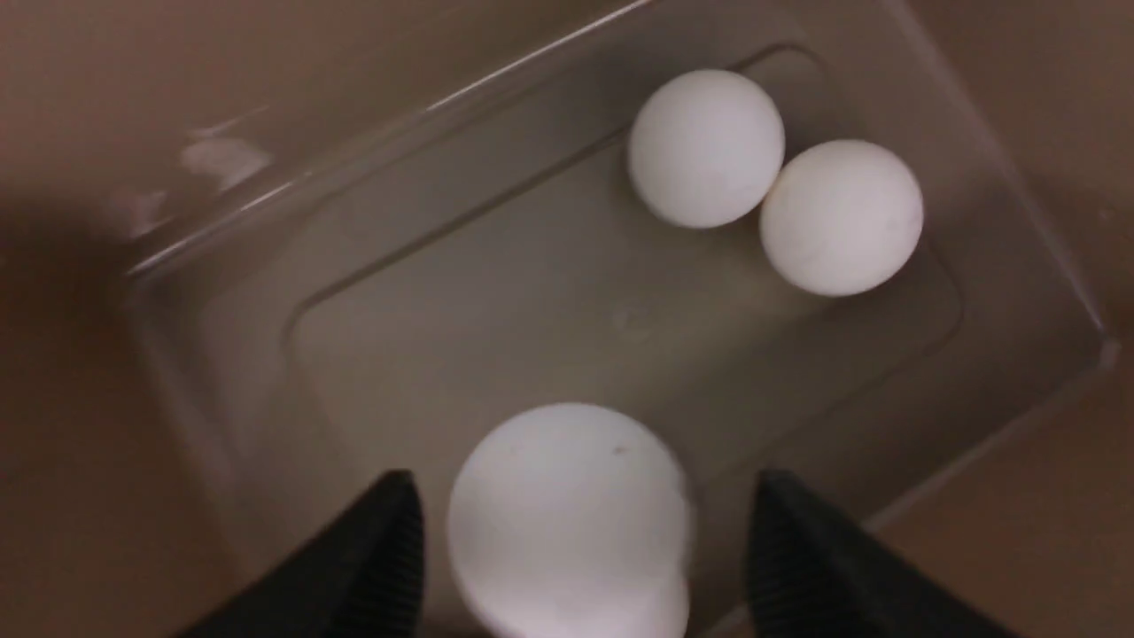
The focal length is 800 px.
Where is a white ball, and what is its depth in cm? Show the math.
Pixel: (706, 134)
Edge pixels: (706, 70), (706, 227)
Size in pixels = 227 − 70 = 157 px
True size ≈ 4.1 cm
Depth = focal length × true size / size in pixels = 800 × 4.1 / 157 = 20.9 cm
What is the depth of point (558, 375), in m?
0.230
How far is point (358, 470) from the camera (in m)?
0.220
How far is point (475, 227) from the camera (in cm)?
23.3
